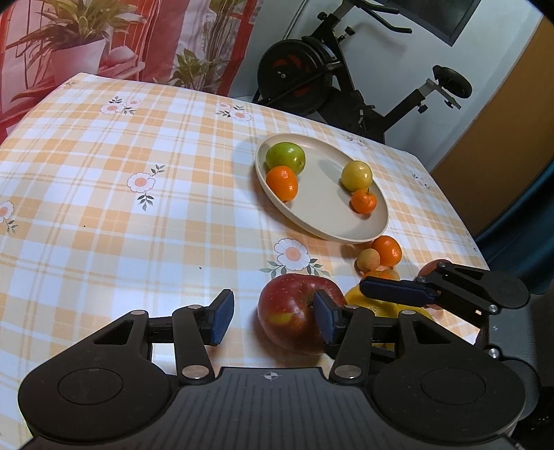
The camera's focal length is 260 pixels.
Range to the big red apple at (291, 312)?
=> 0.154 meters
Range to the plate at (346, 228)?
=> 0.314 meters
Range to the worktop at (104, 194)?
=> 0.220 meters
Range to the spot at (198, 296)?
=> 0.201 meters
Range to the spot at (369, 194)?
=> 0.330 meters
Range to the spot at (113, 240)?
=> 0.199 meters
